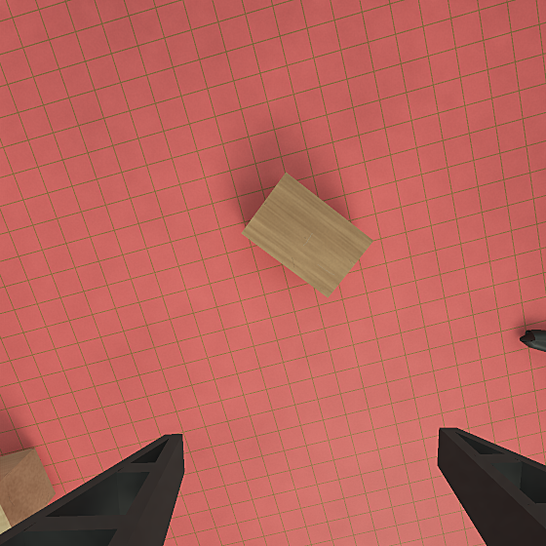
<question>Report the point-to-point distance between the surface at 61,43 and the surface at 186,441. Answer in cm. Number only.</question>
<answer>18.8</answer>
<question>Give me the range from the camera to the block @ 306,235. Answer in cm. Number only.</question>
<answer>13.3</answer>
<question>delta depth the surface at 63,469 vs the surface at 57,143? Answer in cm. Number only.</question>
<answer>2.7</answer>
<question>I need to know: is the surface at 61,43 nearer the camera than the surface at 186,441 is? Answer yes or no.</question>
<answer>yes</answer>
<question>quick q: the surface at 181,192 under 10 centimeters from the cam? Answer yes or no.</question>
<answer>no</answer>
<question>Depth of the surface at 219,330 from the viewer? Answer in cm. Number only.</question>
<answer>16.3</answer>
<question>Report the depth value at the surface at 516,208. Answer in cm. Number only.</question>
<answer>15.4</answer>
